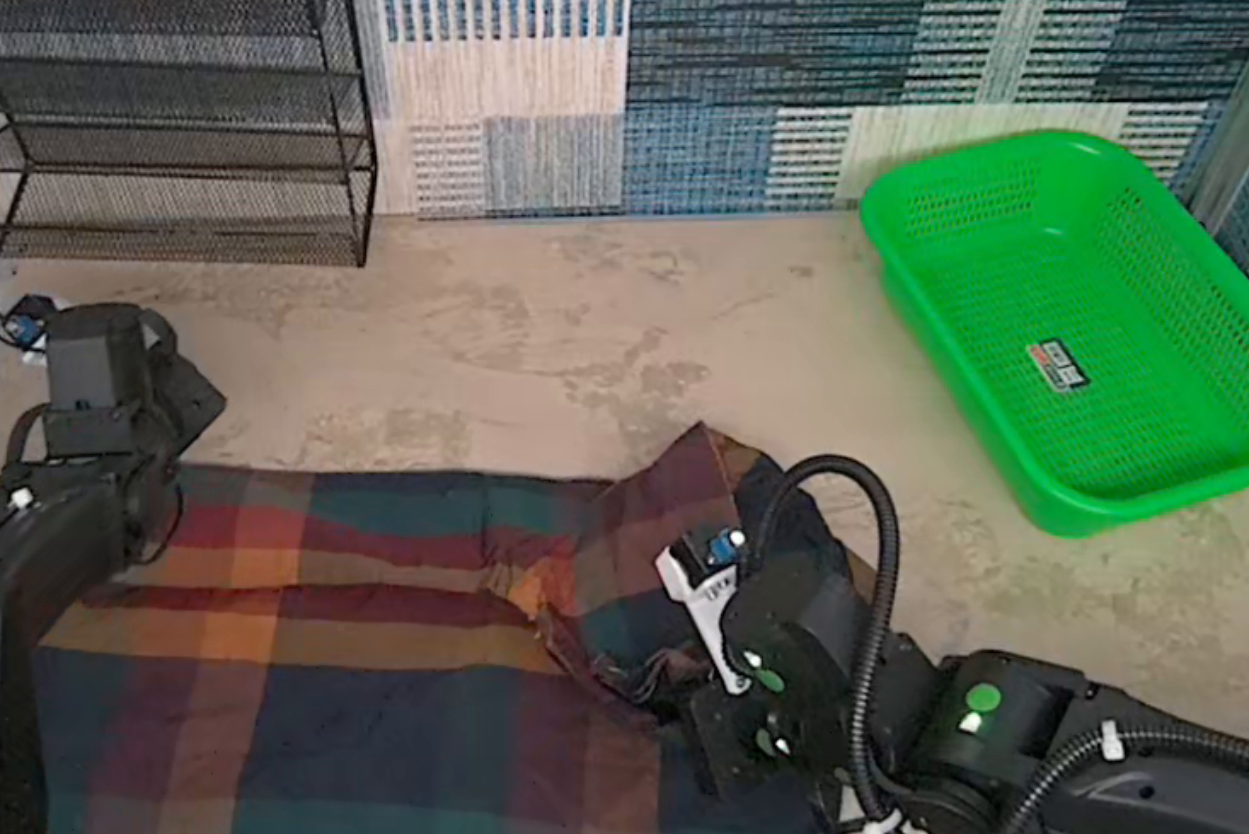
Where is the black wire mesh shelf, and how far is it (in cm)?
(207, 98), 116.1 cm
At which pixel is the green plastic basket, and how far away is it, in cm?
(1106, 367), 111.6 cm
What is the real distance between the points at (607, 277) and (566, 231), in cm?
8.0
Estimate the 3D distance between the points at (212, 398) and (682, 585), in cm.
35.7
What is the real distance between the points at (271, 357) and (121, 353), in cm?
37.9
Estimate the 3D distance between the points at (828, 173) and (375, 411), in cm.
49.7
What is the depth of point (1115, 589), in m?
0.99
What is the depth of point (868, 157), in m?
1.23
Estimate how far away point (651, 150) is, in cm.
122.0
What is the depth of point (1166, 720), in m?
0.55
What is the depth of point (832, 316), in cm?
116.6
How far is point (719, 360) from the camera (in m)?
1.13
